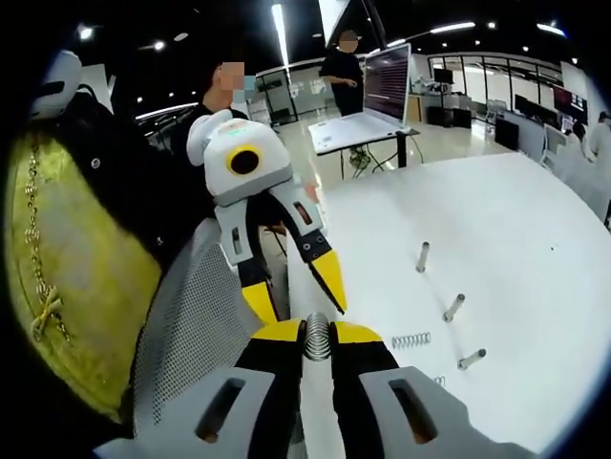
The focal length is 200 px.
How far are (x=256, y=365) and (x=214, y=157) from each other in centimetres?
14.1

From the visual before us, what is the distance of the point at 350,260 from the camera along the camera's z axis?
0.36 metres

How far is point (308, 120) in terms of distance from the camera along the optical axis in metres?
4.96

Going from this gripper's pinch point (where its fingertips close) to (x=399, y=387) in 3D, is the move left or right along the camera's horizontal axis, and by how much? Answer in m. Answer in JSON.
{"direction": "right", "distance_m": 0.025}

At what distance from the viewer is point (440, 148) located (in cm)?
248.2

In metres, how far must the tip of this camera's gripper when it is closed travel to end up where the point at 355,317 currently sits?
0.17

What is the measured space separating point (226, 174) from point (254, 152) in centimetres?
2.9

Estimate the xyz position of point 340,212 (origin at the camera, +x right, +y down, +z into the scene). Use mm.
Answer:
(64, -50, 476)

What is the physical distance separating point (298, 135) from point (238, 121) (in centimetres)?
479.9

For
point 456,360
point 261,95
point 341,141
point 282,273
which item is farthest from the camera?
point 261,95

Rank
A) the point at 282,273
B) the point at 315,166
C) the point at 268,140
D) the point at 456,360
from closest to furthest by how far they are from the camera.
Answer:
the point at 268,140 < the point at 456,360 < the point at 282,273 < the point at 315,166

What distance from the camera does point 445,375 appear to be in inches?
6.57

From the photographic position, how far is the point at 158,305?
0.527ft

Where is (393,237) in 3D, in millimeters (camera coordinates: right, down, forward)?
(157, 7, 374)

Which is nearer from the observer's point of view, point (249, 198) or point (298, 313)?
point (249, 198)

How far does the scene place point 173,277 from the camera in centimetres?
19.4

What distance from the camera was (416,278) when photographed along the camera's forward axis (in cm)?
29.2

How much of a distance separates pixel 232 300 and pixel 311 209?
180 mm

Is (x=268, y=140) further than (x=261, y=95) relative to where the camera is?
No

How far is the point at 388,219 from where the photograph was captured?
0.42 meters

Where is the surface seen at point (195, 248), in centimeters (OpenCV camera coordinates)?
(-15.9, 1.9, 23.9)

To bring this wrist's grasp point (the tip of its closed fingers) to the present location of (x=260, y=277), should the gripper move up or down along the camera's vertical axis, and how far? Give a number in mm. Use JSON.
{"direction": "up", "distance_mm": 28}

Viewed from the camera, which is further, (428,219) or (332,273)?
(428,219)

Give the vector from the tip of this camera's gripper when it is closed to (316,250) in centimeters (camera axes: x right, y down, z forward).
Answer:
(-0.2, -4.9, 3.5)

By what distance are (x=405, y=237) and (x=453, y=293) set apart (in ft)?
0.49

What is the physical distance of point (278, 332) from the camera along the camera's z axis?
0.298ft

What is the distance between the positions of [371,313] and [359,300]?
0.03 metres
